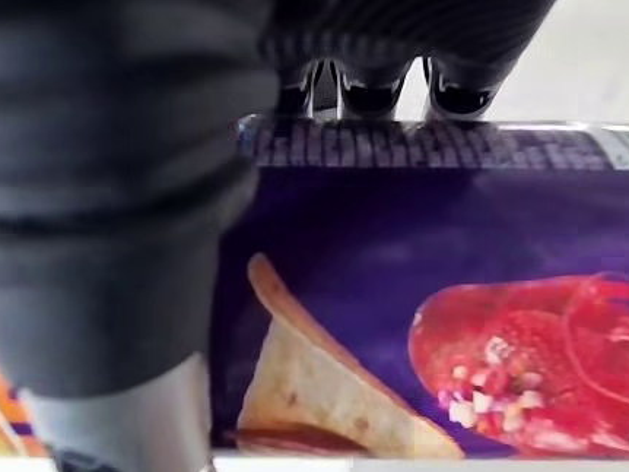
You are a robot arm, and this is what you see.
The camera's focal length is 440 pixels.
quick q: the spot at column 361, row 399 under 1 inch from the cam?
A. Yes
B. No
B.
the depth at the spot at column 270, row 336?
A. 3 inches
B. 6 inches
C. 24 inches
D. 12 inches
A.
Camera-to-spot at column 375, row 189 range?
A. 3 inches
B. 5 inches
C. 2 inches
A.
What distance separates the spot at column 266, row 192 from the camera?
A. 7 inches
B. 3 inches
B.
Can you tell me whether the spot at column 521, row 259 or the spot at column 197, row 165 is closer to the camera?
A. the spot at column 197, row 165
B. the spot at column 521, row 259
A.
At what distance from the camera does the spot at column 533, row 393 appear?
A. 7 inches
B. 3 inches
B.
